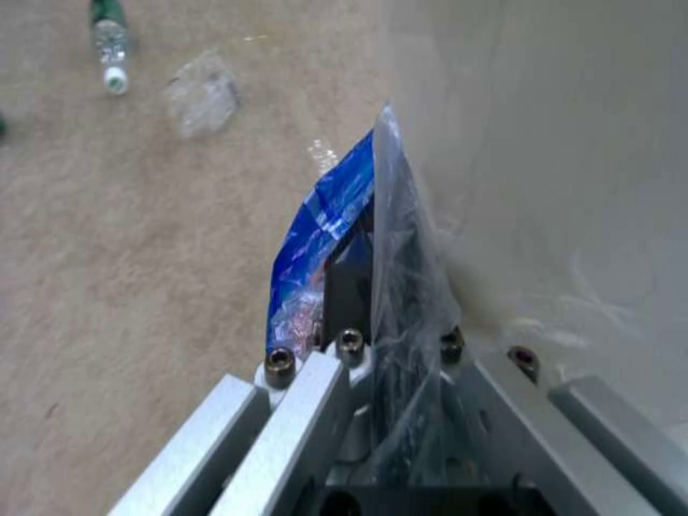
checking depth order, the spot at pixel (54, 378) or the spot at pixel (295, 187) nearer the camera? the spot at pixel (54, 378)
Give me the range from the camera to the small bottle seen at (110, 42). Give it in meters. Round it. 0.62 m
depth of the spot at pixel (83, 99) relative to the spot at pixel (254, 345), how much more
Give it in meters. Round it. 0.13 m
I'm checking: the spot at pixel (48, 387) further than 0.6 m from the camera? Write 1 for yes and 0 for no. 0
